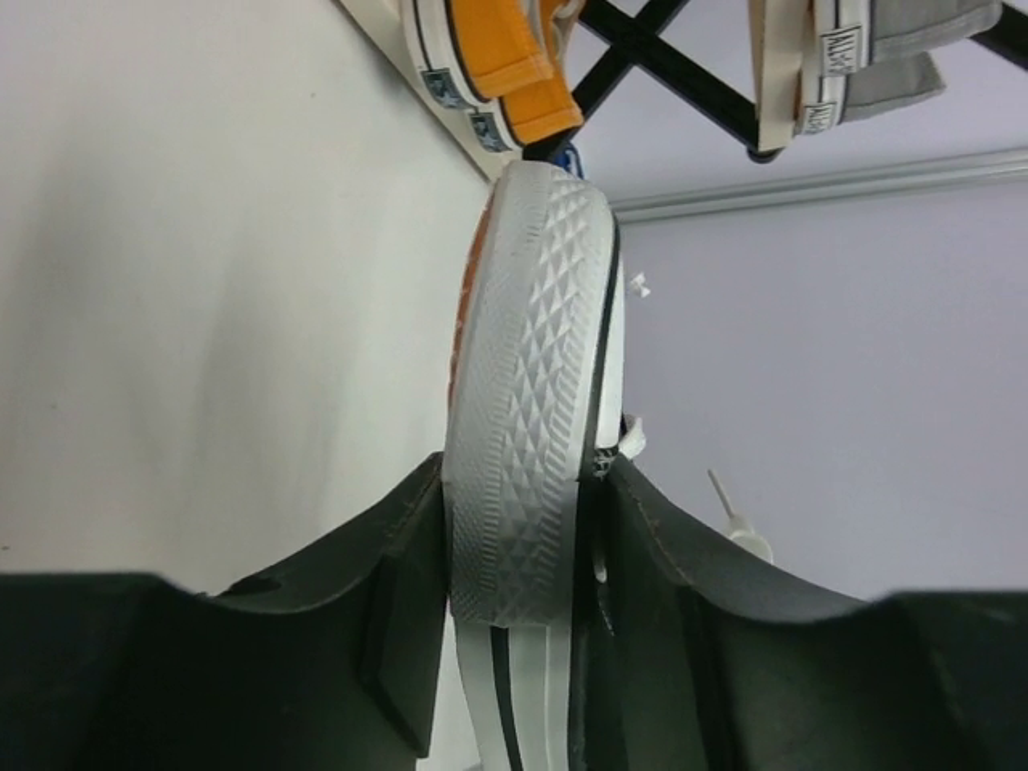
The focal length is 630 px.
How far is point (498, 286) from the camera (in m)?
0.122
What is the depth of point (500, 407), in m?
0.119
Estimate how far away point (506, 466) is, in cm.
11.9
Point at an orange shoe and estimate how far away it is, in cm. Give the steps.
Location: (476, 48)
Edges: (412, 54), (546, 54)
Size in pixels = 546 - 412 = 134 px
Real size ~ 7.2 cm
Distance = focal length * real size / size in pixels = 630 * 7.2 / 134 = 33.9 cm
